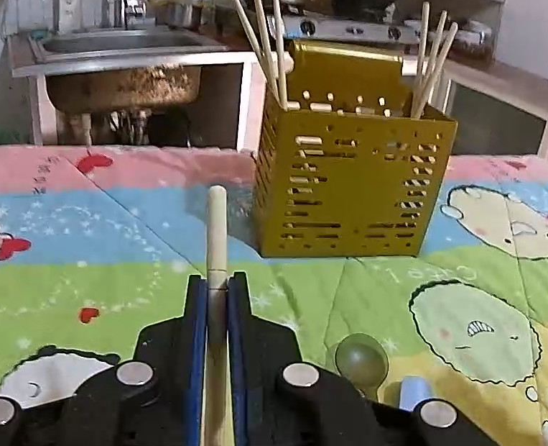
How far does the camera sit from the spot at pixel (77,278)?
12 inches, roughly.
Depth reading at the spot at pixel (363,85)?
That's 15 inches.
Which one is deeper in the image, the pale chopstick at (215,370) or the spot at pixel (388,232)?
My answer is the spot at pixel (388,232).
